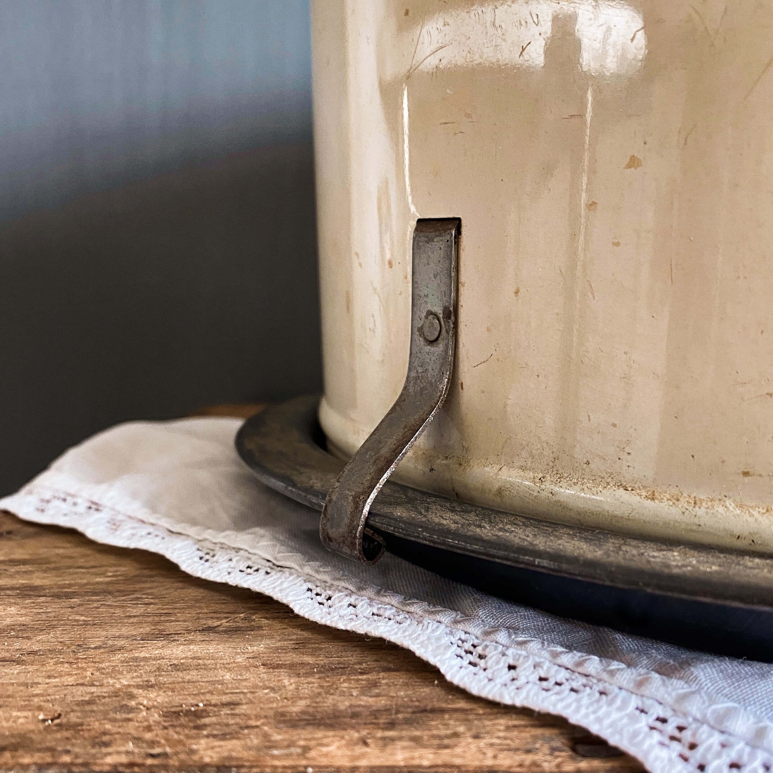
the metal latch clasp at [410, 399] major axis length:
70 mm.
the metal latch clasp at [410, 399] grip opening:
8 mm.
